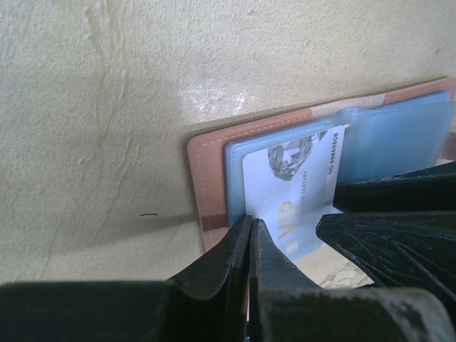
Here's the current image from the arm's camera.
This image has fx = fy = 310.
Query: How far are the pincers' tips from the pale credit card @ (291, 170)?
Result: My estimate: 0.032 m.
